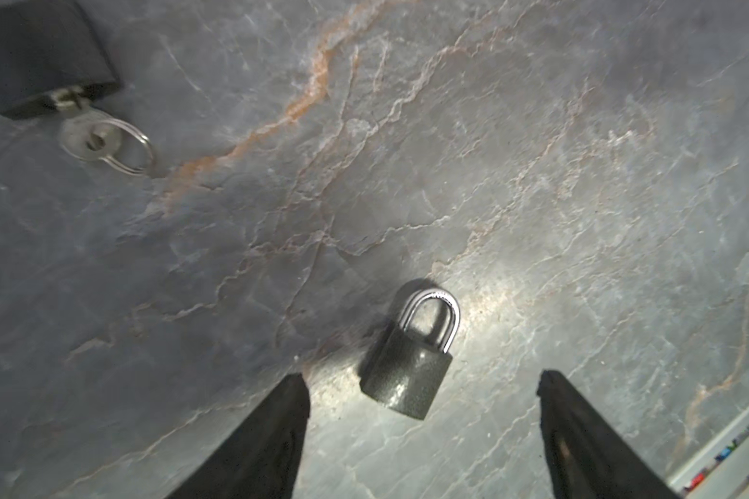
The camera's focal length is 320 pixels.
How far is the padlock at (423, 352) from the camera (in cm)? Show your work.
Actual size: about 3.0 cm
Opposite edges: (389, 335), (449, 365)
Size in pixels = sqrt((449 - 389)^2 + (365 - 335)^2) = 67 px
Depth = focal length * actual size / size in pixels = 320 * 3.0 / 67 = 14.3 cm
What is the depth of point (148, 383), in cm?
12.0
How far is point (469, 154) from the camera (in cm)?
16.0
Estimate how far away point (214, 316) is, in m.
0.127
